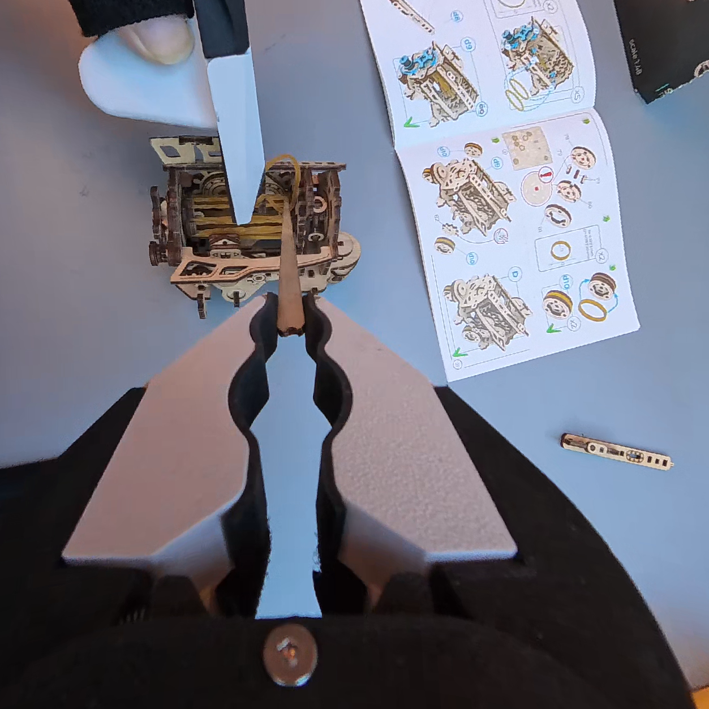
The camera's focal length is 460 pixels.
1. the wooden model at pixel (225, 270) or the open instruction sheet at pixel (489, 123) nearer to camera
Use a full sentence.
Depth-wise, of the wooden model at pixel (225, 270) and the open instruction sheet at pixel (489, 123), the nearer is the wooden model.
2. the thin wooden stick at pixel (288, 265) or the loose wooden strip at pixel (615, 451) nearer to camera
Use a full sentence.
Depth-wise, of the thin wooden stick at pixel (288, 265) and the loose wooden strip at pixel (615, 451), the nearer is the thin wooden stick.
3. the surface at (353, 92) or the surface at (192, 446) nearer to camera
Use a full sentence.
Depth-wise, of the surface at (353, 92) and the surface at (192, 446), the nearer is the surface at (192, 446).
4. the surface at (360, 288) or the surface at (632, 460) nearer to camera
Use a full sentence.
Depth-wise, of the surface at (360, 288) and the surface at (632, 460), the nearer is the surface at (360, 288).
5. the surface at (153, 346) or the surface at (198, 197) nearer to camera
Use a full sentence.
Depth-wise, of the surface at (153, 346) and the surface at (198, 197), the nearer is the surface at (198, 197).
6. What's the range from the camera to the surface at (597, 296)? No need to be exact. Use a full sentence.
The z-distance from the camera to the surface at (597, 296) is 33 centimeters.
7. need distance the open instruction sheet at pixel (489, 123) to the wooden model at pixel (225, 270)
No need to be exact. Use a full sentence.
Between the open instruction sheet at pixel (489, 123) and the wooden model at pixel (225, 270), the distance is 21 centimeters.
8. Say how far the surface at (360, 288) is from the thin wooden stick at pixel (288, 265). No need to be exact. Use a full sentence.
Going straight from the surface at (360, 288) to the thin wooden stick at pixel (288, 265) covers 13 centimeters.
